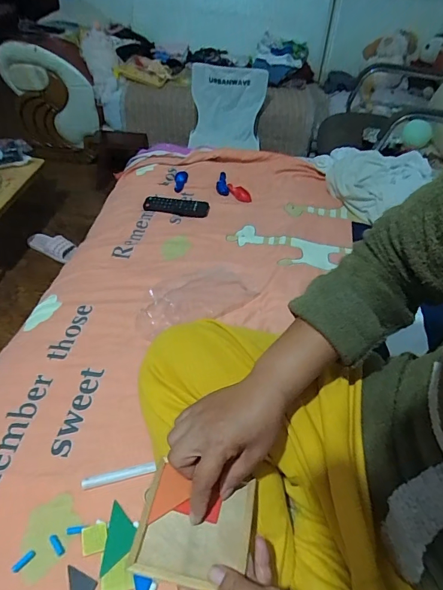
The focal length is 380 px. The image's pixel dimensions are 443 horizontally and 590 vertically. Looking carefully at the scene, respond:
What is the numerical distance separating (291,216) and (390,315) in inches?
24.77

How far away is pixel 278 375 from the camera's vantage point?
39.6cm

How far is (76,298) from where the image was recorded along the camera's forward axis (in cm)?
78.0

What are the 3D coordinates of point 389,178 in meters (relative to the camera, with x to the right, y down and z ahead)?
(0.453, -0.316, 1.025)

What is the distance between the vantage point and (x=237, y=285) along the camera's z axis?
2.670ft

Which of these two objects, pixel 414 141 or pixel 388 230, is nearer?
pixel 388 230

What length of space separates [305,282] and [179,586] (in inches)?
23.98

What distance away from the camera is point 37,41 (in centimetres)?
184.0

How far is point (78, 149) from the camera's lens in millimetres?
2175

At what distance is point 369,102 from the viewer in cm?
191.0

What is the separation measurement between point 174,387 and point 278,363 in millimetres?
126

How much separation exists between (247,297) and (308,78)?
5.545 ft

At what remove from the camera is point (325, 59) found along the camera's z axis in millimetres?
2032

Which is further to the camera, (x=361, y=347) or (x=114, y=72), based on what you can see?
(x=114, y=72)

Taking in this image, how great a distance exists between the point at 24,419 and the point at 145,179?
74.8 centimetres

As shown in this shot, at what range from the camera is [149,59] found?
1903mm

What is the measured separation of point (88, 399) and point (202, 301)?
276 millimetres

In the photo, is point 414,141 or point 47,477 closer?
point 47,477

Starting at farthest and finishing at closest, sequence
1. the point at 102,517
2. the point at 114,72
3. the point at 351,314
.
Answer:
the point at 114,72 → the point at 102,517 → the point at 351,314

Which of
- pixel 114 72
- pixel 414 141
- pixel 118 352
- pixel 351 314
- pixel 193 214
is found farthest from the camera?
pixel 114 72

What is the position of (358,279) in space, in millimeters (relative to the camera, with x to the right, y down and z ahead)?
(148, -17, 409)

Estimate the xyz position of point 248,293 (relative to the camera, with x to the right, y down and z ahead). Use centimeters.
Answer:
(5.7, -0.3, 79.9)

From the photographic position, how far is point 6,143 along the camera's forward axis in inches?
59.09
